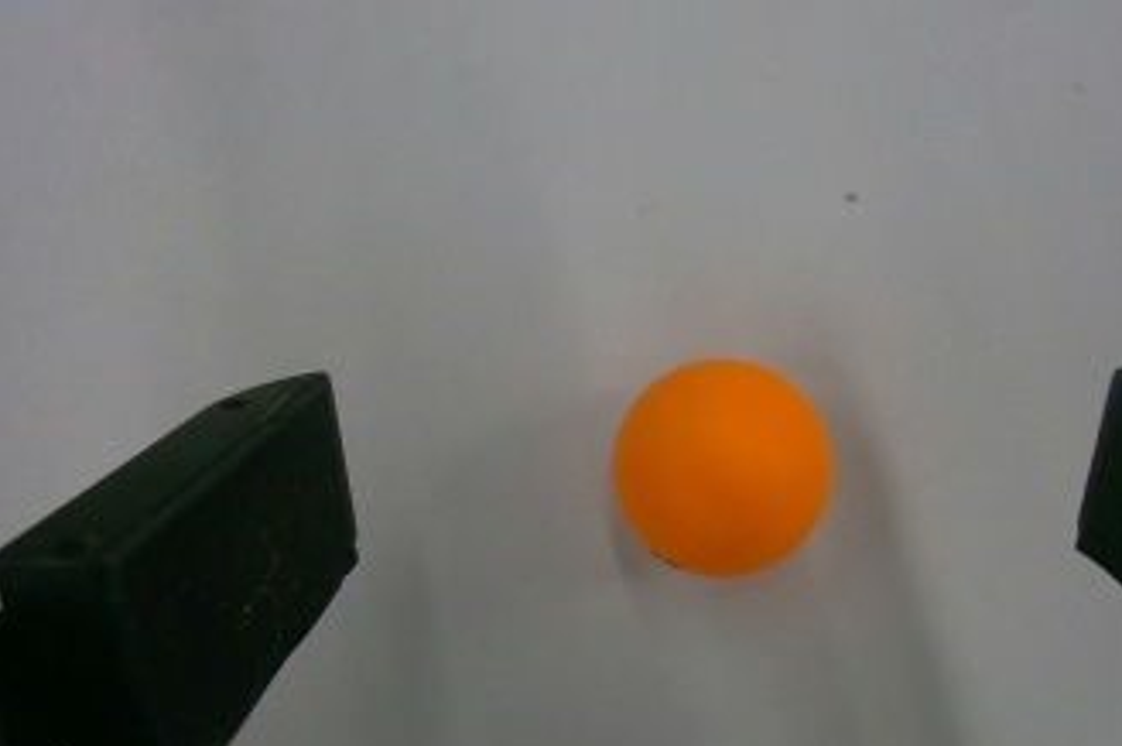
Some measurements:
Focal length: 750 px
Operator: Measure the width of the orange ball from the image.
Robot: 3.8 cm
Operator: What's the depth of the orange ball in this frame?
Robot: 12.3 cm
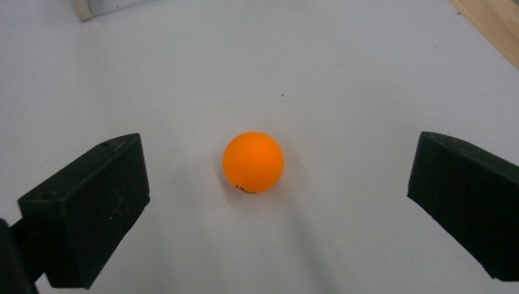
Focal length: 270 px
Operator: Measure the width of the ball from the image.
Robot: 3.9 cm
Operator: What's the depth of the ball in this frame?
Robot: 15.7 cm
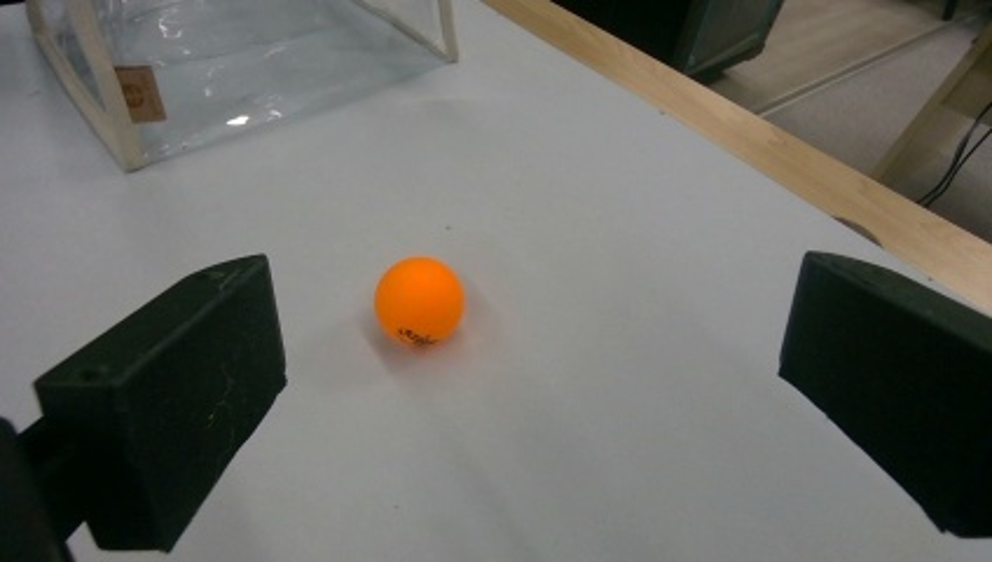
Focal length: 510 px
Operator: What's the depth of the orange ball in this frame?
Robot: 21.2 cm
